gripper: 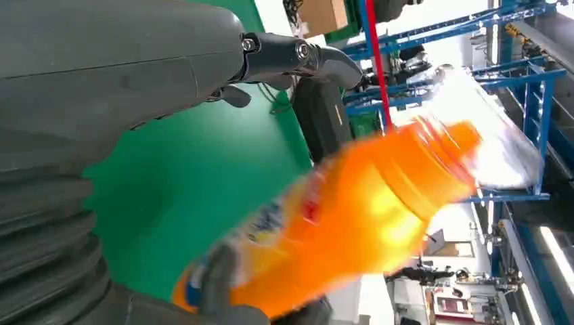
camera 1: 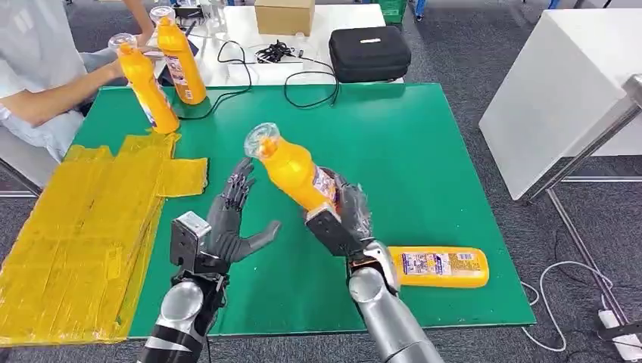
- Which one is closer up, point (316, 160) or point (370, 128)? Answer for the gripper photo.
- Point (316, 160)
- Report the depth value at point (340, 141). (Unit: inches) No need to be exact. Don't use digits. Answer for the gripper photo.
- Thirty-seven inches
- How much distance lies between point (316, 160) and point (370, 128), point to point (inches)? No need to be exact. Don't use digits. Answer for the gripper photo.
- Ninety-four inches
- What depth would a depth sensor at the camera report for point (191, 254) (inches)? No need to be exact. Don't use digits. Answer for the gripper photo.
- Sixteen inches
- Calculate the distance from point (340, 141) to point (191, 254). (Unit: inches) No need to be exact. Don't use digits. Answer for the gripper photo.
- Twenty-six inches
